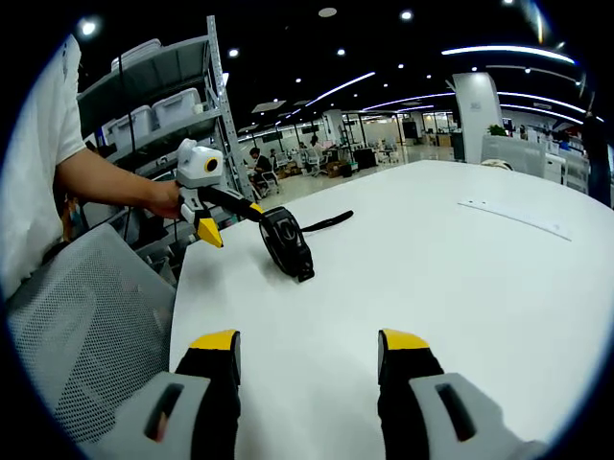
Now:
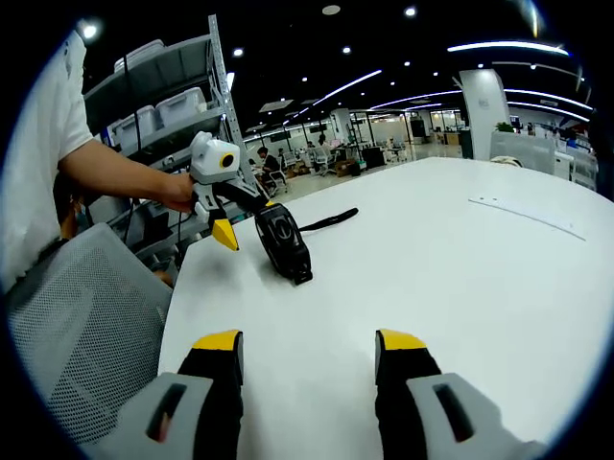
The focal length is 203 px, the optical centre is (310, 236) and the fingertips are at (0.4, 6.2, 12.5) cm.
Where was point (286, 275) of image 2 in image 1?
[290, 273]
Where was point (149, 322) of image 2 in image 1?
[154, 322]
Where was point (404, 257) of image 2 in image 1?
[398, 256]
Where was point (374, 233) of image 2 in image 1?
[370, 234]
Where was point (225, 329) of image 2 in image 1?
[222, 329]
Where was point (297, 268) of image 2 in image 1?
[300, 267]
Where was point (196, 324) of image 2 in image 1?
[201, 324]
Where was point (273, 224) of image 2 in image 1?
[279, 226]
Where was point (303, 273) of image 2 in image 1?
[306, 271]
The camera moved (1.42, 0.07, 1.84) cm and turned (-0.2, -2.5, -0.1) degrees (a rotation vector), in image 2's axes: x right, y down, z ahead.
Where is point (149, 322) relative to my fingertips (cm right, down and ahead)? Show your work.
In image 1: (154, 322)
Lens distortion: too large to triangulate
Depth by eye ≈ 20.9 cm
Right of the camera ≈ -23.8 cm
Down from the camera ≈ 12.7 cm
Offset = (right, down, depth) - fingertips = (-23.8, 12.7, 20.9) - (0.4, 6.2, 12.5) = (-24.2, 6.5, 8.4) cm
Between the fingers? no
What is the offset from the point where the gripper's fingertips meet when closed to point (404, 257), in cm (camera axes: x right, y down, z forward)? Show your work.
In image 1: (398, 256)
Lens distortion: small
Corrected for the turn = (398, 256) rotated by (0.2, 2.5, 0.1) degrees = (409, 256)
Shift in x = 409 - 404 = 5 px, too small to triangulate
Depth by eye ≈ 23.1 cm
Right of the camera ≈ 11.6 cm
Down from the camera ≈ 2.5 cm
Offset = (right, down, depth) - fingertips = (11.6, 2.5, 23.1) - (0.4, 6.2, 12.5) = (11.2, -3.7, 10.6) cm
Between the fingers? no
